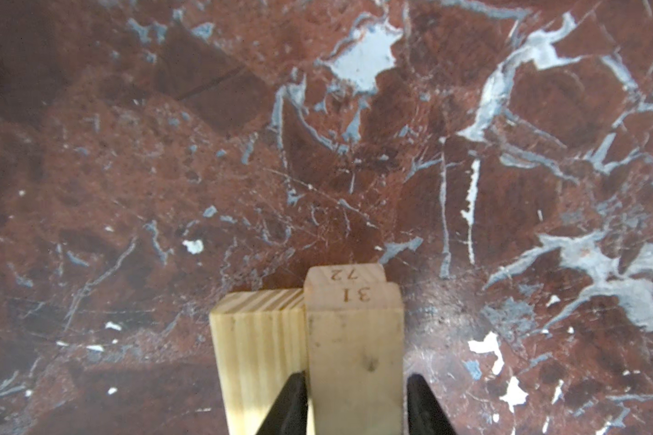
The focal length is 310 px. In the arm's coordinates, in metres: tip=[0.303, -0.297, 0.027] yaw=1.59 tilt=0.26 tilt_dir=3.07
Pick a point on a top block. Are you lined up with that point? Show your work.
Top block: pixel (354, 349)
Spot straight below the gripper: (358, 397)
Gap right in the picture ≈ -0.002 m
Gap up in the picture ≈ 0.022 m
Picture right, in the arm's axes = (cos(yaw), sin(yaw)) = (cos(1.59), sin(1.59)) = (-0.019, 1.000)
Picture up, in the arm's axes = (-sin(yaw), cos(yaw)) = (-1.000, -0.019)
Move = gap right × picture right + gap up × picture up = -0.002 × (-0.019, 1.000) + 0.022 × (-1.000, -0.019) = (-0.022, -0.002) m
Goal = tip + move = (0.303, -0.297) + (-0.022, -0.002) = (0.281, -0.299) m
Length of the move = √((-0.022)² + (-0.002)²) = 0.022 m
Lined up (within 0.02 m)? 0.022 ≥ 0.02, so no
